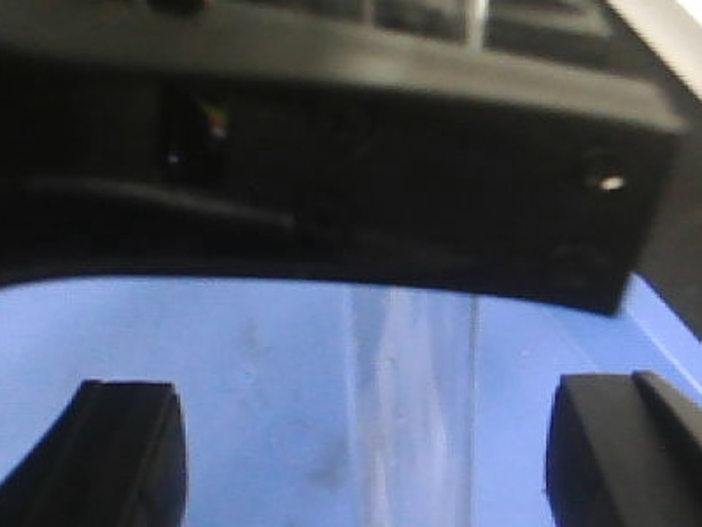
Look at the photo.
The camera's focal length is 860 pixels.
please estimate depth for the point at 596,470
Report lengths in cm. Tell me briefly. Close to 9.6 cm.
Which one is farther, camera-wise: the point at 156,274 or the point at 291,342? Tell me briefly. the point at 291,342
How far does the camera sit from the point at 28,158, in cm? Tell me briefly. About 7.0 cm.
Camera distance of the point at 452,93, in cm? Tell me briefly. Close to 7.1 cm.
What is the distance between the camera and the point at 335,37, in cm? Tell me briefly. Roughly 7.6 cm.
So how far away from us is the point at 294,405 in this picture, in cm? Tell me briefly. I'd estimate 30.8 cm.
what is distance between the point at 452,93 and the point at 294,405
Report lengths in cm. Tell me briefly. About 24.7 cm.
